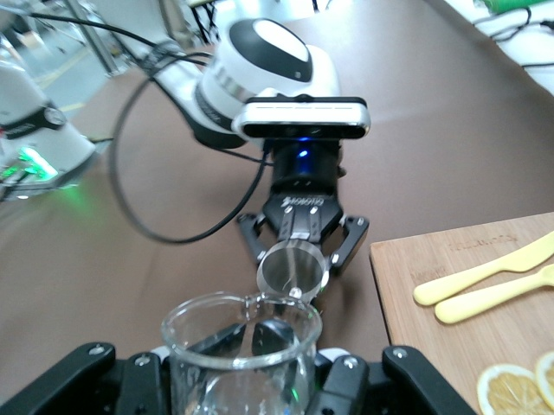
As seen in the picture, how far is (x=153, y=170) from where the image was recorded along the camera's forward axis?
0.699 meters

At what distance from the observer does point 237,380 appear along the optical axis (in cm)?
10.1

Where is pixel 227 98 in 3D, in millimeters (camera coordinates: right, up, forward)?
(-53, 113, 340)

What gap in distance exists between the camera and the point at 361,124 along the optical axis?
26.3 centimetres

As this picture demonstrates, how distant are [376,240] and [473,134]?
253 mm

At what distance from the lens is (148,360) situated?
11.1 centimetres

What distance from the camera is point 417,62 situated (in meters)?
0.722

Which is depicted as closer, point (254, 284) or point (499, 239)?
point (499, 239)

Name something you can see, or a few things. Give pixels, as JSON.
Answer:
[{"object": "clear glass measuring cup", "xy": [241, 350]}]

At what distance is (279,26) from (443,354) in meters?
0.351

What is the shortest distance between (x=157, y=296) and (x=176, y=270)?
0.045 metres

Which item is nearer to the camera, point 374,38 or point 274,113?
point 274,113

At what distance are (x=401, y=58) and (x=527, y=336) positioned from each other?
65.9 centimetres

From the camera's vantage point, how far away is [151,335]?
0.413 m

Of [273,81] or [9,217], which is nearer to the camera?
[273,81]

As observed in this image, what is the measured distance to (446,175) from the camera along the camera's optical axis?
0.472 metres

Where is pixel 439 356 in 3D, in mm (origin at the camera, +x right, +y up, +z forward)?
(142, -131, 295)

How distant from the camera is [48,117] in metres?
0.729
